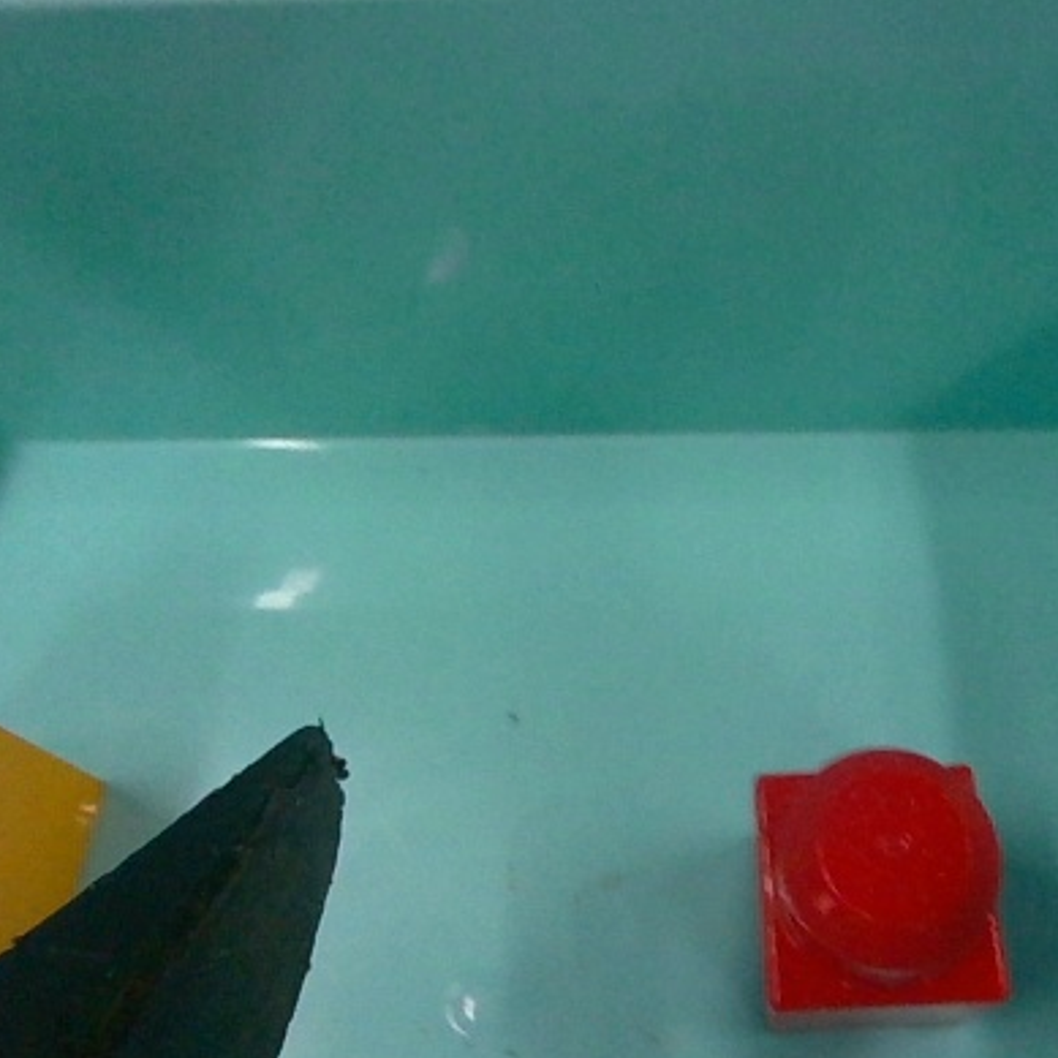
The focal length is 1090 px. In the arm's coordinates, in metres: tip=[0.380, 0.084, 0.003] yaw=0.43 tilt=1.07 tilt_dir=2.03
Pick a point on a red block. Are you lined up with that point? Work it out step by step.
Red block: at (882, 888)
Where the gripper would land, going straight down: (790, 855)
Error right in the picture ≈ 0.010 m
Error up in the picture ≈ -0.004 m
Picture right, in the arm's axes = (cos(yaw), sin(yaw)) = (cos(0.43), sin(0.43)) = (0.909, 0.417)
Picture up, in the arm's axes = (-sin(yaw), cos(yaw)) = (-0.417, 0.909)
Move = error right × picture right + error up × picture up = 0.010 × (0.909, 0.417) + (-0.004) × (-0.417, 0.909) = (0.011, 0.001) m
Target = tip + move = (0.380, 0.084) + (0.011, 0.001) = (0.391, 0.085) m
Length of the move = √(0.011² + 0.001²) = 0.011 m
Lined up (within 0.02 m)? 0.011 < 0.02, so yes
